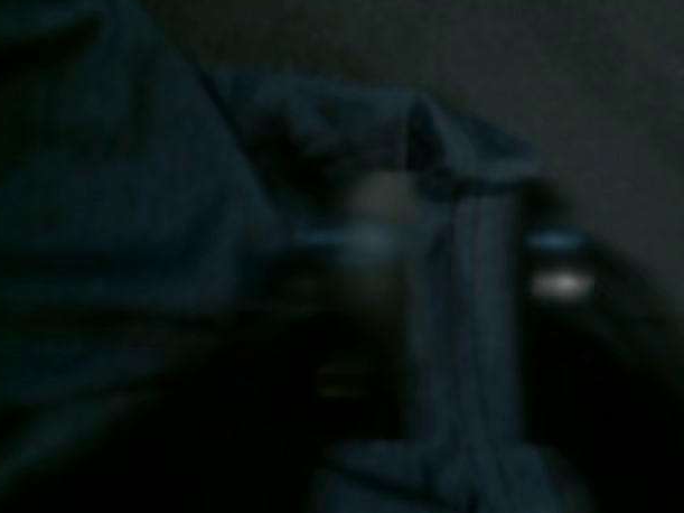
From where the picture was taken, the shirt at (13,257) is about 16 centimetres away.
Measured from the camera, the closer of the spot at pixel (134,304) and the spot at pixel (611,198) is the spot at pixel (134,304).
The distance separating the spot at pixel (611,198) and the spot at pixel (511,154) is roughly 4 centimetres.
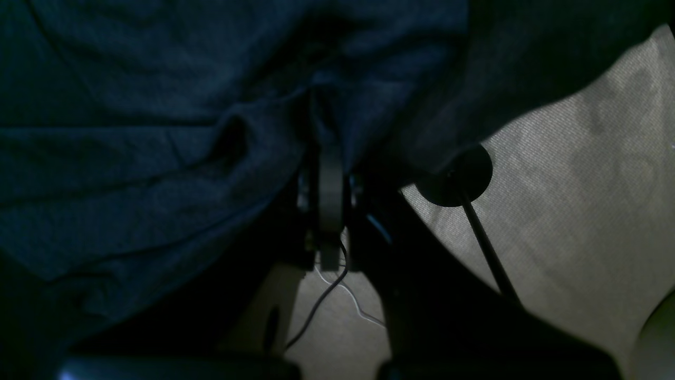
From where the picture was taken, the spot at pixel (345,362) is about 126 centimetres away.
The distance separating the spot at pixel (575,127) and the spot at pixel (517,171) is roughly 17 centimetres.
